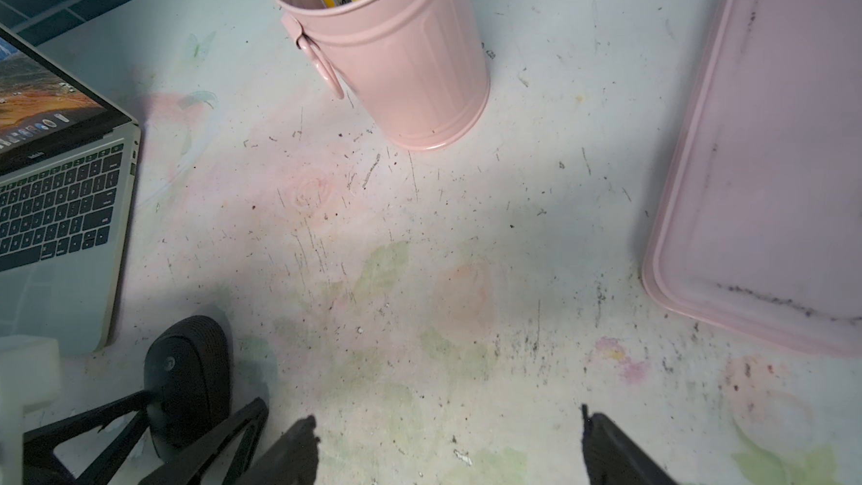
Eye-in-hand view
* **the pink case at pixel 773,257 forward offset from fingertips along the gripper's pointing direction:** 7.0 centimeters
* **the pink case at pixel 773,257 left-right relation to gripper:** right
